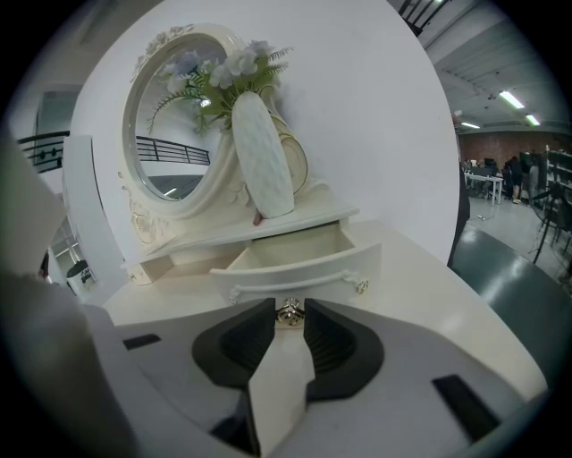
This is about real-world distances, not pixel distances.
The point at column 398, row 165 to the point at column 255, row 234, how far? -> Roughly 35.9 cm
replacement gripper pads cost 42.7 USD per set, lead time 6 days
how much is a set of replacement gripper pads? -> A set of replacement gripper pads costs 42.7 USD.
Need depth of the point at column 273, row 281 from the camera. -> Roughly 11.5 cm
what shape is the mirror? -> oval
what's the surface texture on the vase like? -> raised diamond-like facets
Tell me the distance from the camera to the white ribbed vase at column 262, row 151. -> Roughly 17.2 cm
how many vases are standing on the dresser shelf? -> one
